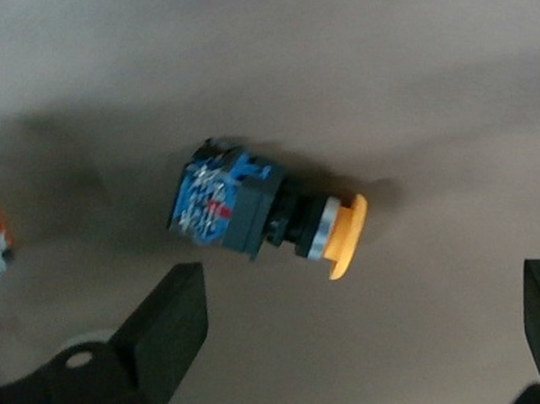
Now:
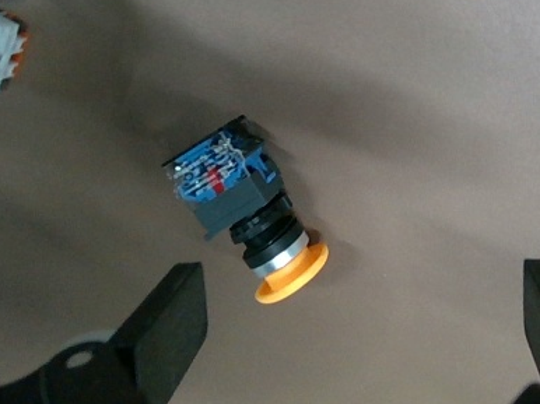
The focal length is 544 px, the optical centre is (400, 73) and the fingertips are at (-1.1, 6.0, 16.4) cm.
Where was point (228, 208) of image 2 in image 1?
[246, 223]
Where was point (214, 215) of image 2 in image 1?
[240, 237]
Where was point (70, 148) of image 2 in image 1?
[102, 266]
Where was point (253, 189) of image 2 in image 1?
[251, 193]
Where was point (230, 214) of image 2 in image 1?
[252, 227]
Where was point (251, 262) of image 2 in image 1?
[302, 252]
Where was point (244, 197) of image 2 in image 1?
[251, 206]
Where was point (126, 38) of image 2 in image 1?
[67, 148]
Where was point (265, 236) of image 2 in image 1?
[296, 225]
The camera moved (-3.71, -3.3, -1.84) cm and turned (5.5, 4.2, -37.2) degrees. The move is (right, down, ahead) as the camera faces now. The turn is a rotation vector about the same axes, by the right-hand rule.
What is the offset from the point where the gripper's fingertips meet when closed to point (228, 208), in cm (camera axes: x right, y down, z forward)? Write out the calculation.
Match in image 1: (246, 223)
Lens distortion: small
With the camera's turn undone = (246, 223) rotated by (-5.5, -4.2, 37.2) degrees = (121, 138)
Shift in x = 121 - 228 = -107 px
Pixels from centre = 121 - 400 = -279 px
Depth = (focal length * move right - pixels from centre * move ahead) / shift = (544 * (-3.71) - (-279) * (-1.84)) / (-107) = (-2018.24 - 513.36) / (-107) = -2531.6 / (-107) = 23.7 cm
Right of the camera = (x - centre x) * depth / focal length = (228 - 400) * 23.7 / 544 = -7.5 cm
Down from the camera = (y - centre y) * depth / focal length = (208 - 73) * 23.7 / 544 = 5.9 cm
Offset = (right, down, depth) - fingertips = (-7.5, 5.9, 23.7) - (-1.1, 6.0, 16.4) = (-6.4, -0.1, 7.3) cm
Between the fingers? no
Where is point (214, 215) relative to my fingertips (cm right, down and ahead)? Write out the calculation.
Match in image 1: (240, 237)
Lens distortion: small
With the camera's turn undone = (240, 237) rotated by (-5.5, -4.2, 37.2) degrees = (106, 146)
Shift in x = 106 - 214 = -108 px
Pixels from centre = 106 - 400 = -294 px
Depth = (focal length * move right - pixels from centre * move ahead) / shift = (544 * (-3.71) - (-294) * (-1.84)) / (-108) = (-2018.24 - 540.96) / (-108) = -2559.2 / (-108) = 23.7 cm
Right of the camera = (x - centre x) * depth / focal length = (214 - 400) * 23.7 / 544 = -8.1 cm
Down from the camera = (y - centre y) * depth / focal length = (215 - 73) * 23.7 / 544 = 6.2 cm
Offset = (right, down, depth) - fingertips = (-8.1, 6.2, 23.7) - (-1.1, 6.0, 16.4) = (-7.0, 0.2, 7.3) cm
Between the fingers? no
